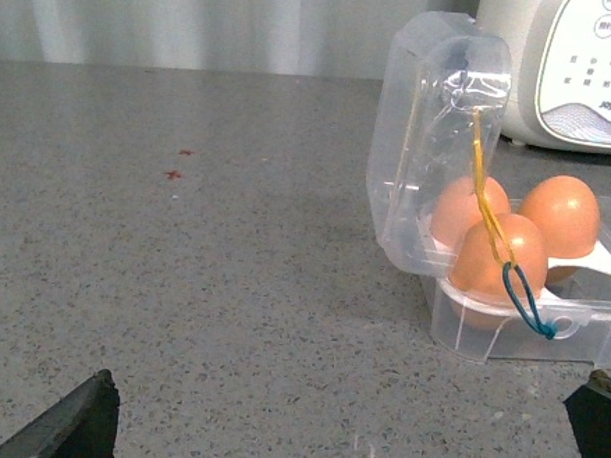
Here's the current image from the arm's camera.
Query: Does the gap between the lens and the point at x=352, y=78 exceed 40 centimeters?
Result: yes
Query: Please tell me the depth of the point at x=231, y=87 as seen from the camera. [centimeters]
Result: It's about 66.5 centimeters away.
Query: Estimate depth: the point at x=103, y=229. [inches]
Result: The depth is 13.5 inches.
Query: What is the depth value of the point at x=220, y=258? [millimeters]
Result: About 320 millimeters from the camera.
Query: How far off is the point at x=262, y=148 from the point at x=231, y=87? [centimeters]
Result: Somewhere around 21.1 centimeters.
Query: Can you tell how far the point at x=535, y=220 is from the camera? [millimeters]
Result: Roughly 283 millimeters.
